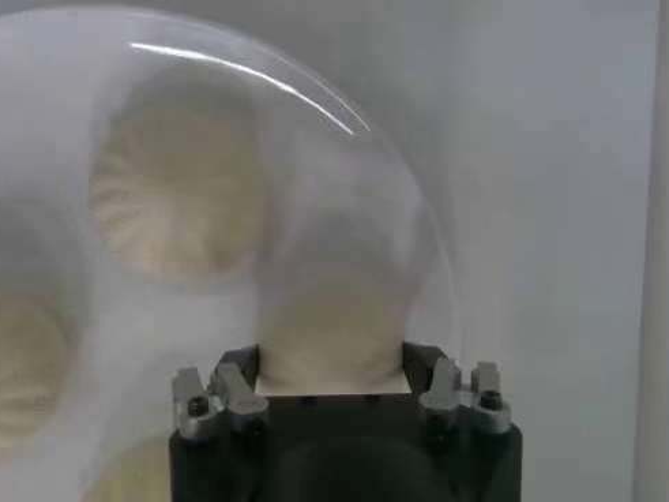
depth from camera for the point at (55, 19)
188mm
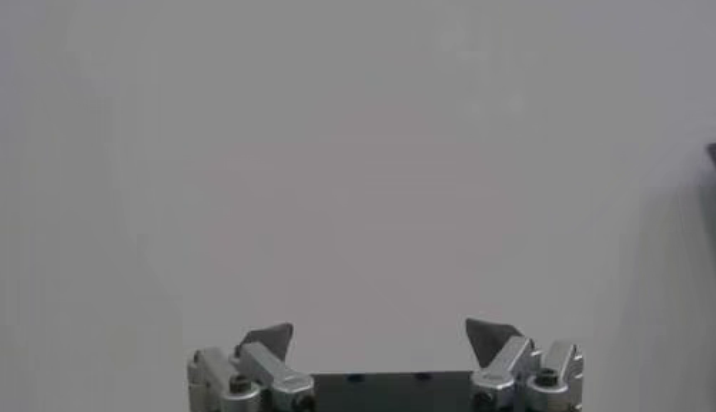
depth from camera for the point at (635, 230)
627mm
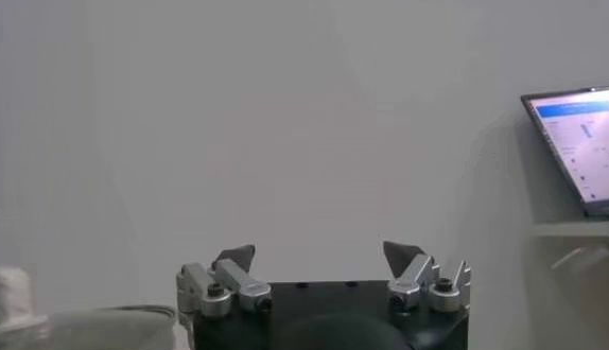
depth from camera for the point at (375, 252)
642mm
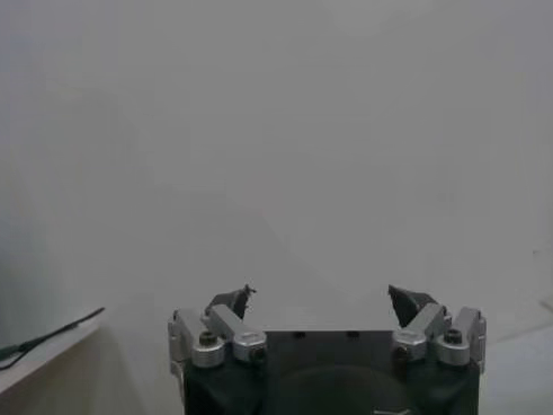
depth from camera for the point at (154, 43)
618mm
